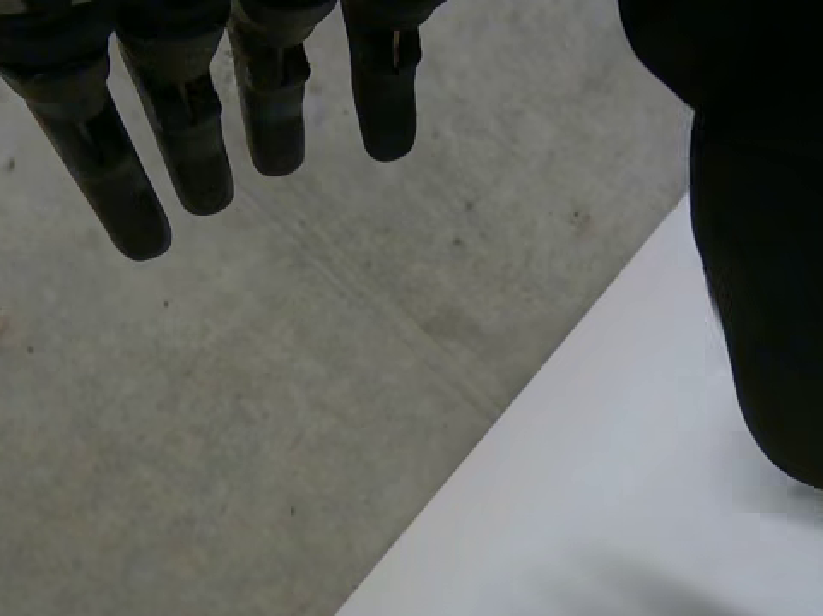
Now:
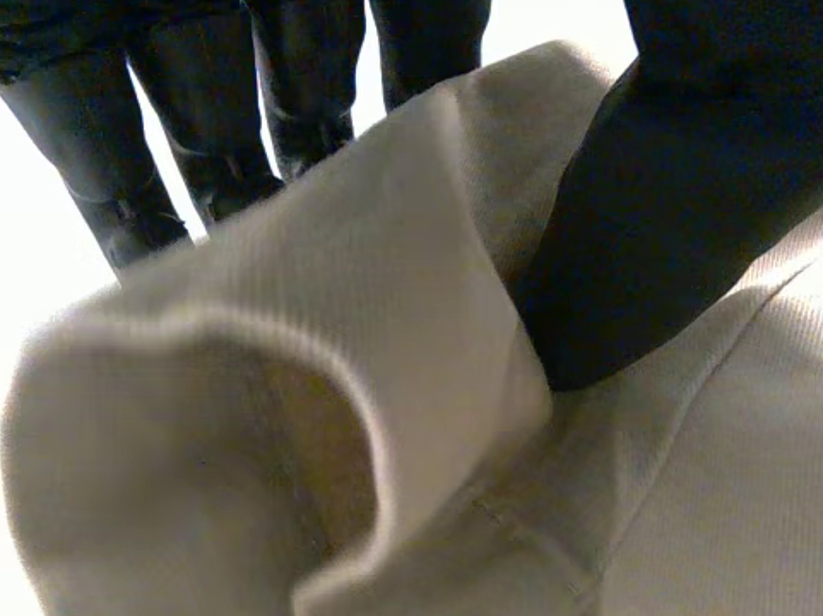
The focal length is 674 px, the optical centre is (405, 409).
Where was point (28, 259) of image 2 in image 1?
out of view
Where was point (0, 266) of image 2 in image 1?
out of view
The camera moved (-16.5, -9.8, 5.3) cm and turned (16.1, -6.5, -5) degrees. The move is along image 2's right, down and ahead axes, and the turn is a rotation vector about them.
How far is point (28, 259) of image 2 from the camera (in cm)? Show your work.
Match in image 1: out of view, so can't triangulate
Depth ≈ 59.3 cm
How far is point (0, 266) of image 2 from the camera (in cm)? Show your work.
Match in image 1: out of view, so can't triangulate
Depth ≈ 59.1 cm
